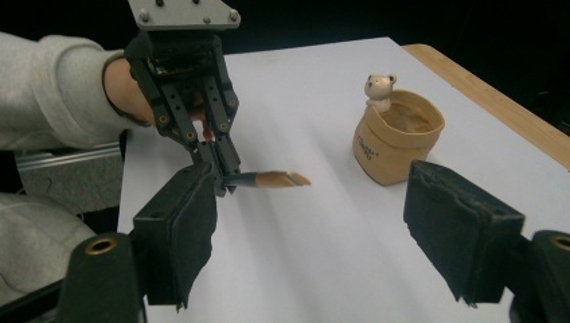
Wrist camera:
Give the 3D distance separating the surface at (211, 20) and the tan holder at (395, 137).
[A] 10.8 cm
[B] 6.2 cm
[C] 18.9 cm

[C]

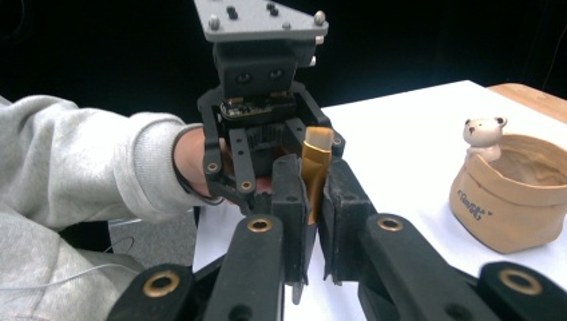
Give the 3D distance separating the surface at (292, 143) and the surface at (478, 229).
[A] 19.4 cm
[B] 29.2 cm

[A]

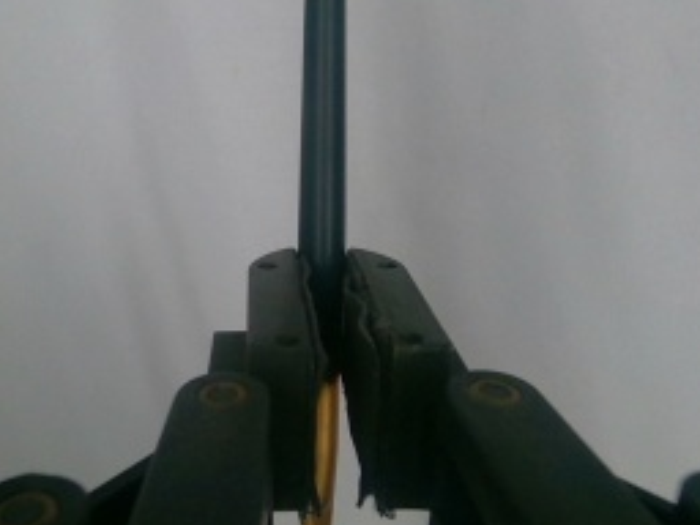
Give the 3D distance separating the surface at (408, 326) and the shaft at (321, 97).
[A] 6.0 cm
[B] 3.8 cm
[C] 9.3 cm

[B]

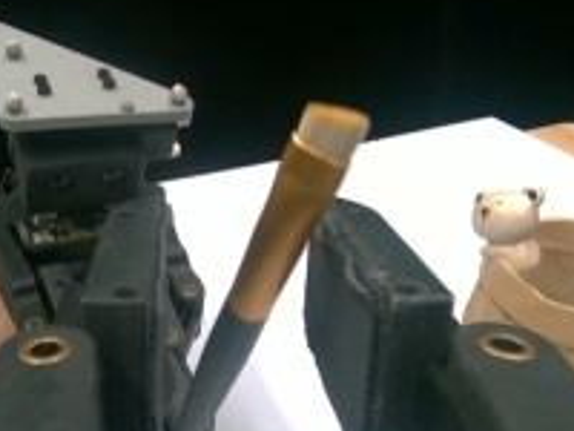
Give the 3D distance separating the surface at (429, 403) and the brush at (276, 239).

2.7 cm

